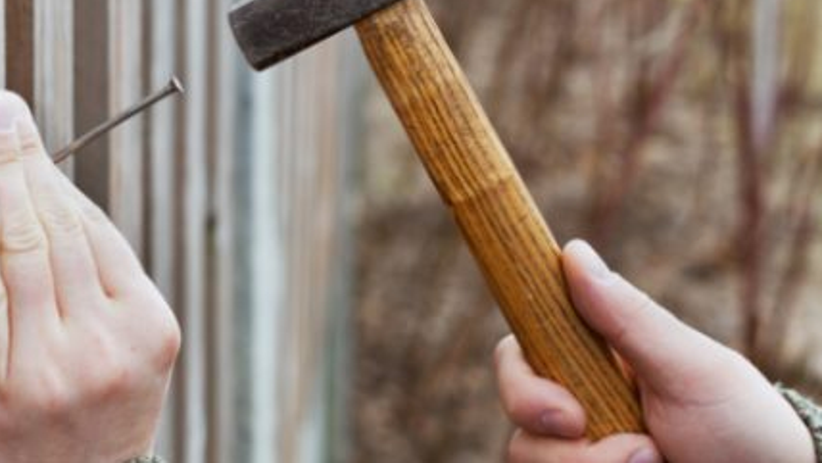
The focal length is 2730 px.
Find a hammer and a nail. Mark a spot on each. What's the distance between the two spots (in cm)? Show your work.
Hammer: pixel (448, 123), depth ~ 98.1 cm
Nail: pixel (120, 120), depth ~ 90.0 cm
Difference in the image plane ~ 11.7 cm
Depth difference = 98.1 - 90.0 = 8.1 cm
Total distance = sqrt(difference in the image plane**2 + depth difference**2) = sqrt(11.7**2 + 8.1**2) = 14.2 cm
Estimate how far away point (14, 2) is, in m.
0.919
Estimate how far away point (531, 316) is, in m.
1.004
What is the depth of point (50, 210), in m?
0.859
